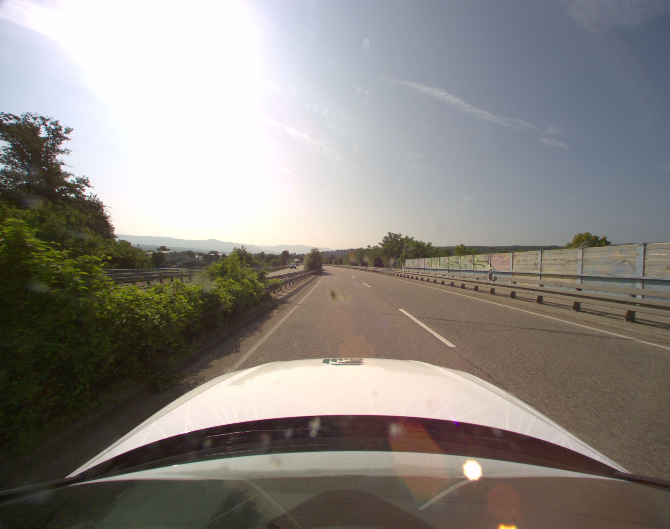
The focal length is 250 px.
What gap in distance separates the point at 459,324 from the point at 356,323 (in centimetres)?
254

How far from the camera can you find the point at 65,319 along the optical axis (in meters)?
2.49

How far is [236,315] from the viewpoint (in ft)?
23.5

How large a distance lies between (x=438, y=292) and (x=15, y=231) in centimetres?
1315

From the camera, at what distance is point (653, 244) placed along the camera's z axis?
7887mm

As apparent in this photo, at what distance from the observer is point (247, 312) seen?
23.0ft

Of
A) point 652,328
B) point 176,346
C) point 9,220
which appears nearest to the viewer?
point 9,220

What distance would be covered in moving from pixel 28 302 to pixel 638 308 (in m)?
10.2

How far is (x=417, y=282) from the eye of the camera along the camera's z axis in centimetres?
1893

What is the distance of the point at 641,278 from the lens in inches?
321

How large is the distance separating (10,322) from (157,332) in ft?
4.73

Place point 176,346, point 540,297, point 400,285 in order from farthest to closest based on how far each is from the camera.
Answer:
point 400,285, point 540,297, point 176,346

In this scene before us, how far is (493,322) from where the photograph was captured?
6.25 meters

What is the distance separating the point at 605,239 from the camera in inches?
1959

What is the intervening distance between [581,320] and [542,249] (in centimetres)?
723

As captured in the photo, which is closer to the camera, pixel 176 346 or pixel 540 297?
pixel 176 346

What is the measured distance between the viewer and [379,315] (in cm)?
726

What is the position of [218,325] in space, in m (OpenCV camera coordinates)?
(-2.75, 1.40, 5.68)

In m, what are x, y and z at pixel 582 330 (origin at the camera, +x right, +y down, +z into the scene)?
(5.22, 1.44, 5.38)

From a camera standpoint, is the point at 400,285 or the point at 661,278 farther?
the point at 400,285

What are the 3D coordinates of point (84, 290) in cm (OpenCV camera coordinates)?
(-266, 29, 261)

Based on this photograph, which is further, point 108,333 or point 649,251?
point 649,251

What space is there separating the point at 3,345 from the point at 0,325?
36 cm
